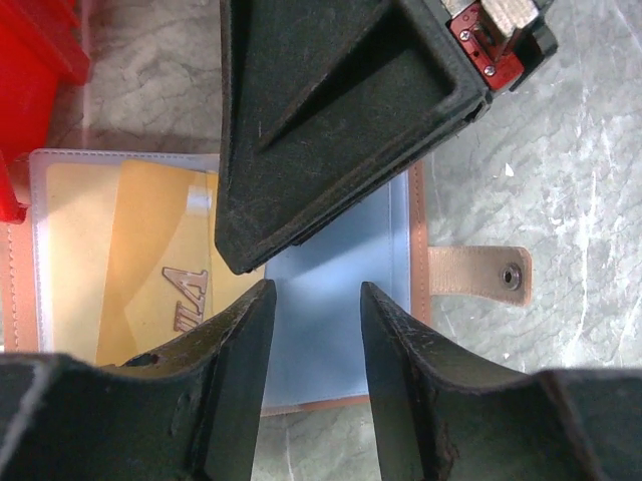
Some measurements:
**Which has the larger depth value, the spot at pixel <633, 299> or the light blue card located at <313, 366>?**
It would be the spot at pixel <633, 299>.

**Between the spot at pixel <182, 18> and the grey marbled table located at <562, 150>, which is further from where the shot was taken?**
The grey marbled table located at <562, 150> is further away.

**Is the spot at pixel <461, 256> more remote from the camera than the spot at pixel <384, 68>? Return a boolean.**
true

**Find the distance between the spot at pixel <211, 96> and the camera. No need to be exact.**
Looks like 154 millimetres.

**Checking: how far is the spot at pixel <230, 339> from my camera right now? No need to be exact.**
Its depth is about 88 millimetres.

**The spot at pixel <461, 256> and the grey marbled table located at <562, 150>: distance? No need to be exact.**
Best guess: 84 millimetres.

